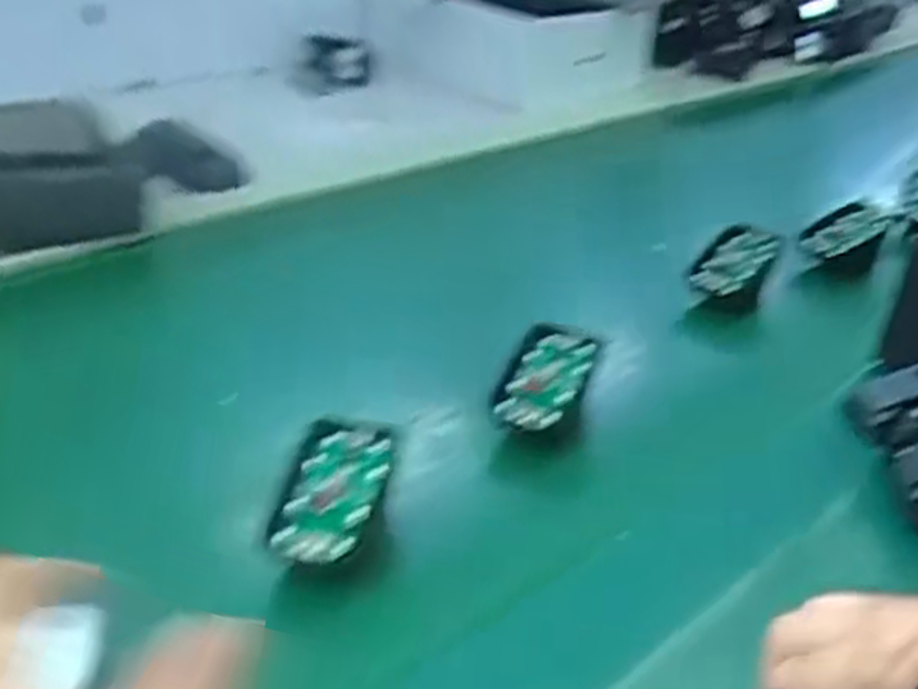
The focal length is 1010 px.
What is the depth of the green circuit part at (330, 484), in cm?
43.2
